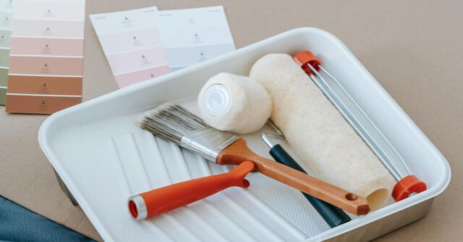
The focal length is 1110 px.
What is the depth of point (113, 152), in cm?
121.8
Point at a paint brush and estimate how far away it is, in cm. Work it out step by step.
Location: (240, 152)
Edges: (145, 113), (368, 211)
Apparent size = √((368 − 145)² + (211 − 113)²) = 244 px
Actual size ≈ 26.8 cm
Distance = focal length × actual size / apparent size = 1110 × 26.8 / 244 = 121.9 cm
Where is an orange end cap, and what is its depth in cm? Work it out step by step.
Location: (408, 187)
Edges: (392, 193), (422, 181)
Apparent size = √((422 − 392)² + (193 − 181)²) = 32 px
Actual size ≈ 3.5 cm
Distance = focal length × actual size / apparent size = 1110 × 3.5 / 32 = 121.4 cm
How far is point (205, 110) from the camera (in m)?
1.25
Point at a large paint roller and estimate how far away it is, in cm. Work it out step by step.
Location: (320, 131)
Edges: (260, 60), (384, 203)
Apparent size = √((384 − 260)² + (203 − 60)²) = 189 px
Actual size ≈ 21.1 cm
Distance = focal length × actual size / apparent size = 1110 × 21.1 / 189 = 123.9 cm
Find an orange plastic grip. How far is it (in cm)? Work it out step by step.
Location: (187, 191)
Edges: (130, 210), (253, 168)
Apparent size = √((253 − 130)² + (210 − 168)²) = 130 px
Actual size ≈ 13.5 cm
Distance = focal length × actual size / apparent size = 1110 × 13.5 / 130 = 115.3 cm
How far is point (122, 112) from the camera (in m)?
1.27
